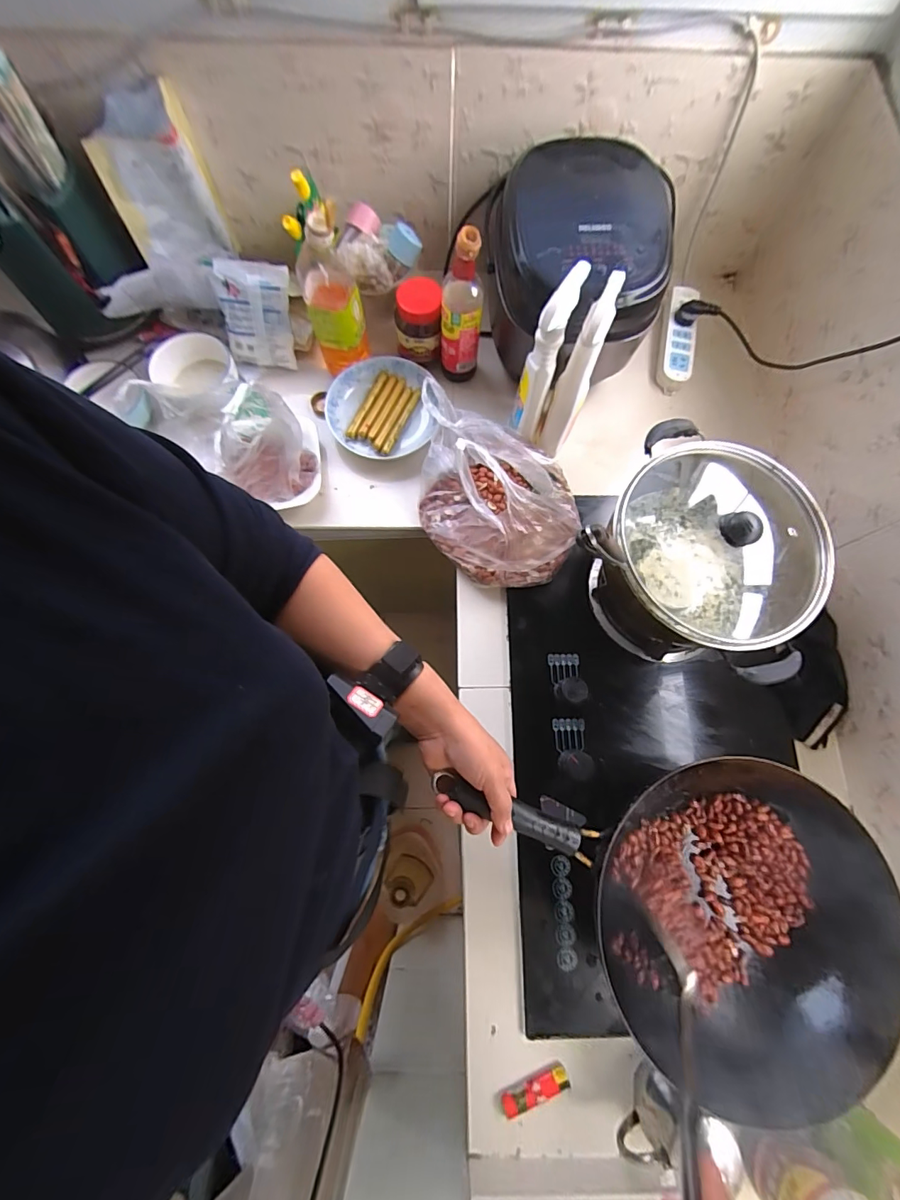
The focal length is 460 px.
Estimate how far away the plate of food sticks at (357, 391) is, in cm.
78.4
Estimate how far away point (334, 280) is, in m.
0.669
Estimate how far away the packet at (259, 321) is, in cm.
76.7
